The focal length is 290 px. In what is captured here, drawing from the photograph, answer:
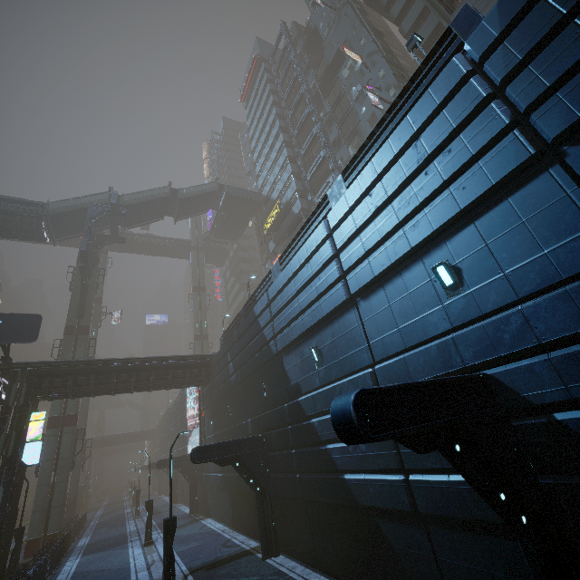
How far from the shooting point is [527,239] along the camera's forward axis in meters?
5.62

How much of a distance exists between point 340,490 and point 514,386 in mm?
6887

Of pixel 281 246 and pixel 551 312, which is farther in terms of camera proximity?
pixel 281 246

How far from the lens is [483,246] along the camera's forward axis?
634cm

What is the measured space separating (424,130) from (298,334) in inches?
337

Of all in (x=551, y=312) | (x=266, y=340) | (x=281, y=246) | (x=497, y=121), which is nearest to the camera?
(x=551, y=312)

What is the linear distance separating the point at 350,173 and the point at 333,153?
2235 centimetres

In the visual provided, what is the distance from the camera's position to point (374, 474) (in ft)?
27.9

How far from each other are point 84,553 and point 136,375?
12.3 metres

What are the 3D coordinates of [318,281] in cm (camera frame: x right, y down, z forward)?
(114, -34, 1155)

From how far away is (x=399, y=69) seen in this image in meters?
28.0

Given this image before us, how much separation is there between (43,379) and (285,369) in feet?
60.6

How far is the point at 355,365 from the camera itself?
9672 mm

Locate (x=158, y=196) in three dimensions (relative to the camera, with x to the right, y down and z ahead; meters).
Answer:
(-17.11, -12.17, 37.62)

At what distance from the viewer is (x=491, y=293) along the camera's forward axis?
6137 mm

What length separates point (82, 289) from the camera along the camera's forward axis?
3231 centimetres

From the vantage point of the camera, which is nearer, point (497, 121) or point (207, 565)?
point (497, 121)

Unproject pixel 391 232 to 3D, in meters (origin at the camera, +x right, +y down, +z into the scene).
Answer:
(2.97, -1.68, 8.45)

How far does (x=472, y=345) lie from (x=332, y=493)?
290 inches

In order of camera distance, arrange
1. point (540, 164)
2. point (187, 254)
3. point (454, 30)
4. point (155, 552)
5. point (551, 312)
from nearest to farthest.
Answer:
point (551, 312)
point (540, 164)
point (454, 30)
point (155, 552)
point (187, 254)

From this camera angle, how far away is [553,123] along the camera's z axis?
5215 millimetres

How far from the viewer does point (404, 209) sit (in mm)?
8023

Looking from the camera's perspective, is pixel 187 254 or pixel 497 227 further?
pixel 187 254
